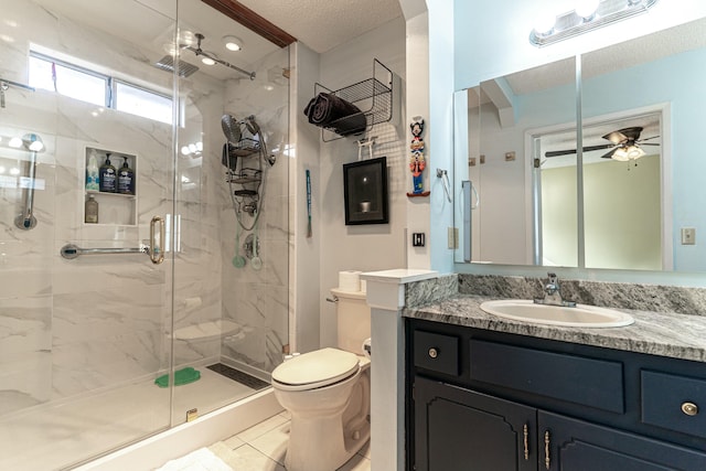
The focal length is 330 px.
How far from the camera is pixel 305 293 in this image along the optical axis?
2414mm

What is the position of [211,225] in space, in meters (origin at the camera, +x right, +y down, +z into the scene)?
(-1.17, -0.08, 2.67)

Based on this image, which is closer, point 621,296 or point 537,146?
point 621,296

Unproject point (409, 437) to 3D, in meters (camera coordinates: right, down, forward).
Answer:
(0.22, 0.79, 1.27)

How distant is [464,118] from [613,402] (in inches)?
52.4

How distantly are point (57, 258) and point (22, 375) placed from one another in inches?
27.8

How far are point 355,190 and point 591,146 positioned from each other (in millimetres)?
1324

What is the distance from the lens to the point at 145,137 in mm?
2465

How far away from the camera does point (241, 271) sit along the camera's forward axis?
2688mm

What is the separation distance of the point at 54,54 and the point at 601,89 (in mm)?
3064

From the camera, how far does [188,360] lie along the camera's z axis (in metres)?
2.30

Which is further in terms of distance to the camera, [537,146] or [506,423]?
[537,146]

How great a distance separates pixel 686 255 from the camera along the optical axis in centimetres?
119

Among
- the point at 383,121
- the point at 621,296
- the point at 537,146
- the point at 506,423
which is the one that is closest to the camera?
the point at 506,423

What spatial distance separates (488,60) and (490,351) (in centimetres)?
140

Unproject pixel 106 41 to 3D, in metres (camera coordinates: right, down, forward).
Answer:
(-1.71, -1.35, 2.26)

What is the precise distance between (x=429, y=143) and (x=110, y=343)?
2.50 metres

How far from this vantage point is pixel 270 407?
7.05ft

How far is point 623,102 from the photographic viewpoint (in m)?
1.32

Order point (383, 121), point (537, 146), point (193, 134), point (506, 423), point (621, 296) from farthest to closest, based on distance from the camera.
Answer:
point (193, 134)
point (383, 121)
point (537, 146)
point (621, 296)
point (506, 423)

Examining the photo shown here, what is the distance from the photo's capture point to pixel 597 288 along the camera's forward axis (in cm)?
132

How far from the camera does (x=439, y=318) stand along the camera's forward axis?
1183 millimetres

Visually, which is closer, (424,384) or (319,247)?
(424,384)
